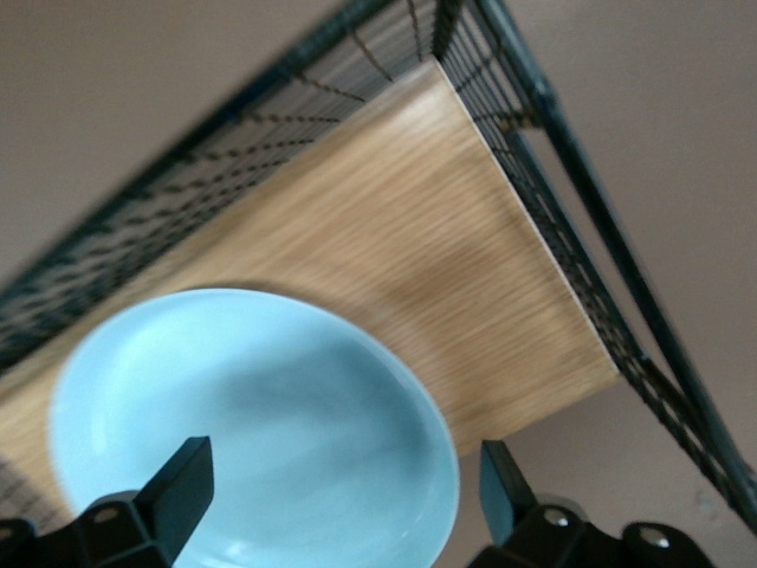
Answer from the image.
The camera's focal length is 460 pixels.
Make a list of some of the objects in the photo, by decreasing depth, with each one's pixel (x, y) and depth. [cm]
1. light blue bowl: [329, 451]; 20.8 cm
2. black wire rack: [358, 52]; 11.4 cm

